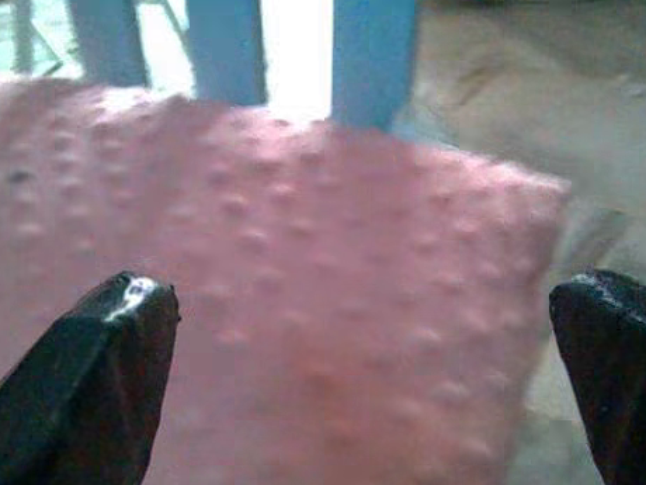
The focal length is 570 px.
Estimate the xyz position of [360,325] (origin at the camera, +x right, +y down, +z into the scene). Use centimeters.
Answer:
(1.2, 2.6, 18.1)

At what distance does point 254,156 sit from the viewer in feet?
0.786

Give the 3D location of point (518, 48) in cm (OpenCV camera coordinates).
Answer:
(31.9, -31.6, 93.0)

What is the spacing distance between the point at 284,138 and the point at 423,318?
109 millimetres

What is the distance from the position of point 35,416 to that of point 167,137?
207 millimetres

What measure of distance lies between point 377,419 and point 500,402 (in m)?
0.041

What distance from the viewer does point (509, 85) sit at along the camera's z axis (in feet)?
2.874

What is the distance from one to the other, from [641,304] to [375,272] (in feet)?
0.386

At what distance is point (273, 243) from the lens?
20.5cm

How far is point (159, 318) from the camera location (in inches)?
3.63

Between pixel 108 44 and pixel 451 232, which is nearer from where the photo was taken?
pixel 451 232

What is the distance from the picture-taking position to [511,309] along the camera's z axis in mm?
196

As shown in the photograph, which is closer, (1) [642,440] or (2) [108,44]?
(1) [642,440]

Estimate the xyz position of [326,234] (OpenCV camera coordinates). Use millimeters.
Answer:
(1, -3, 208)

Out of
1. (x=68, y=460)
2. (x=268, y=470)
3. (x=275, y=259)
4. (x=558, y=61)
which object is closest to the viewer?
(x=68, y=460)

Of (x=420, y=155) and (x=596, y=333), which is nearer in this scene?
(x=596, y=333)

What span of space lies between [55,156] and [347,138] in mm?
128

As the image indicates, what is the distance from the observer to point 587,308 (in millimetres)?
90

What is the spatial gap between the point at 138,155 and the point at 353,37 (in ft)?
0.374

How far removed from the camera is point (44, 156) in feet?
0.819

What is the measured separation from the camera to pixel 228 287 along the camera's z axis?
0.193m

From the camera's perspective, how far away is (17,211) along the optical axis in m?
0.228

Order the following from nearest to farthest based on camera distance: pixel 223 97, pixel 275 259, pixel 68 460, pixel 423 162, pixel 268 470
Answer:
pixel 68 460 < pixel 268 470 < pixel 275 259 < pixel 423 162 < pixel 223 97
